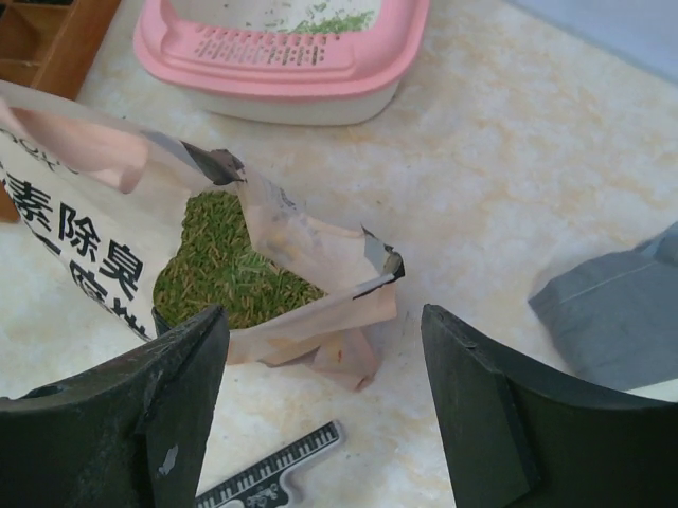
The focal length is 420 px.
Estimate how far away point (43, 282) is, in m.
0.413
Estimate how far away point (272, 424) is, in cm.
34.7
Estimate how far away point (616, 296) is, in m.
0.301
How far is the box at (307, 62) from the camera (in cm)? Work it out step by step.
Real span ~ 25.2 cm
Endpoints: (141, 62), (412, 62)
Span in pixels = 412 - 141 = 271 px
Depth = focal length * real span / span in pixels = 420 * 25.2 / 271 = 39.1 cm
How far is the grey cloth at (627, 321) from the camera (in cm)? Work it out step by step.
Real span ~ 9.3 cm
Endpoints: (600, 257), (654, 382)
Span in pixels = sqrt((654 - 600)**2 + (382 - 257)**2) = 136 px
Depth = focal length * real span / span in pixels = 420 * 9.3 / 136 = 28.7 cm
